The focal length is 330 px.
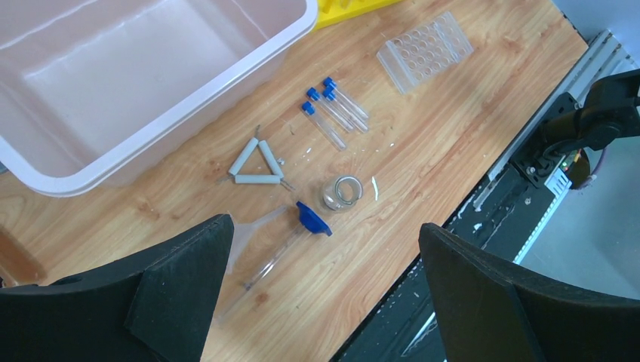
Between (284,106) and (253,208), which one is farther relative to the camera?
(284,106)

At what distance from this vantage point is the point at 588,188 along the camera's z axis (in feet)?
1.874

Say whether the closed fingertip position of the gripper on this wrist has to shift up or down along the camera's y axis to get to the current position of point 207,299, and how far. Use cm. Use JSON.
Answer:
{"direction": "down", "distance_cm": 2.4}

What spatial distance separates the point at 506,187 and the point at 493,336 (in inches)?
20.04

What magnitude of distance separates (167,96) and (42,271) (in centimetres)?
23.2

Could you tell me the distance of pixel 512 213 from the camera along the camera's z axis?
0.514 metres

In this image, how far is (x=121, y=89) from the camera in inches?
15.16

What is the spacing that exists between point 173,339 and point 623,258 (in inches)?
29.21

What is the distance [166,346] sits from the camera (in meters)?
0.092

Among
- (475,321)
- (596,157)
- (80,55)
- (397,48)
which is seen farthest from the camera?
(596,157)

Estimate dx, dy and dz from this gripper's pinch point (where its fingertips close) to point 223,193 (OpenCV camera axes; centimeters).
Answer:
(-12.6, -0.7, 25.2)

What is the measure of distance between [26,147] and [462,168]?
20.15 inches

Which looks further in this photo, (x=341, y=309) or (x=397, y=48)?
(x=397, y=48)

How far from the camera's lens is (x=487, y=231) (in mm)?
498

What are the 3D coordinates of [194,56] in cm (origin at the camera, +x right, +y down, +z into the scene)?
(-16.9, -16.5, 41.6)

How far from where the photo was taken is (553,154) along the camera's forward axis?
545 millimetres

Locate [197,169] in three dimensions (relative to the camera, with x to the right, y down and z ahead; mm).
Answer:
(-157, -18, 397)

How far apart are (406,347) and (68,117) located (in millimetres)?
500

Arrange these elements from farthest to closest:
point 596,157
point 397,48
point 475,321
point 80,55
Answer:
point 596,157
point 397,48
point 80,55
point 475,321

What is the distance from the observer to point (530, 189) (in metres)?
0.531

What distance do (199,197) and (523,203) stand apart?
1.606ft

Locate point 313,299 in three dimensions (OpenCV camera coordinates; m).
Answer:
(-0.015, 0.145, 0.411)

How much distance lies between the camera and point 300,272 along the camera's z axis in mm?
412

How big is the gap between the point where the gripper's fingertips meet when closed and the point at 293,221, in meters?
0.275

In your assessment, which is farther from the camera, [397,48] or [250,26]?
[397,48]

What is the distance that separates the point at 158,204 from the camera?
37.9 centimetres

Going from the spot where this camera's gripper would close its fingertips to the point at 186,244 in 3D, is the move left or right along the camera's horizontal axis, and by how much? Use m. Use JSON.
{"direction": "left", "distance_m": 0.044}
